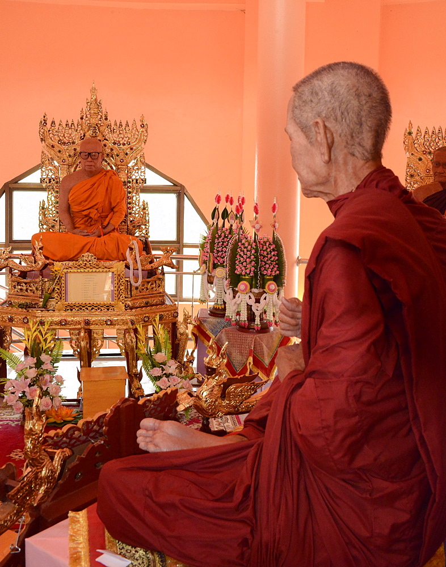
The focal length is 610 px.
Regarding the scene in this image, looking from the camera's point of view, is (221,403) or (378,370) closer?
(378,370)

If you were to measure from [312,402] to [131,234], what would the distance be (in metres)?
4.14

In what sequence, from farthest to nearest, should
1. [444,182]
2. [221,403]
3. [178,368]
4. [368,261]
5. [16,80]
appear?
1. [16,80]
2. [444,182]
3. [178,368]
4. [221,403]
5. [368,261]

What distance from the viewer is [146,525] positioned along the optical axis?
147 centimetres

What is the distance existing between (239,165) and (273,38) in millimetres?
2576

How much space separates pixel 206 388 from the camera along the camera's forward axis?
288cm

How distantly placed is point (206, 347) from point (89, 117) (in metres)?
2.33

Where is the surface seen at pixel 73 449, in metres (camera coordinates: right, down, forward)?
(-0.51, 0.56, 2.06)

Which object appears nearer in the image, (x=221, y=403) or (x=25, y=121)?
(x=221, y=403)

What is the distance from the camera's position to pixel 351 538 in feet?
4.28

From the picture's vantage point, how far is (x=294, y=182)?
5660 millimetres

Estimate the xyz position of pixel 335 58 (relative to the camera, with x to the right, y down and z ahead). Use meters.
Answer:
(1.43, -2.87, 7.71)

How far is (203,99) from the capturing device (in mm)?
7949

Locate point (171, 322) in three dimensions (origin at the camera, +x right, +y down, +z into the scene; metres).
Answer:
(-0.39, 0.29, 4.53)

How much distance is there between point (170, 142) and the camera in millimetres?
7934

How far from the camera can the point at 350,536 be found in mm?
1308

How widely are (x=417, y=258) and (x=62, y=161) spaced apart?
4.40 metres

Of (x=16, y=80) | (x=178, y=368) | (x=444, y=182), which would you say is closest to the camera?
(x=178, y=368)

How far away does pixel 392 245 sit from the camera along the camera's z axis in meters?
1.22

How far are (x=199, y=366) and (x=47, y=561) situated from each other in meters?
2.69

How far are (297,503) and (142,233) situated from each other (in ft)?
13.5

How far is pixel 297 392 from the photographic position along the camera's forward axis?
1.33 meters

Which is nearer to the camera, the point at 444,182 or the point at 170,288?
the point at 444,182
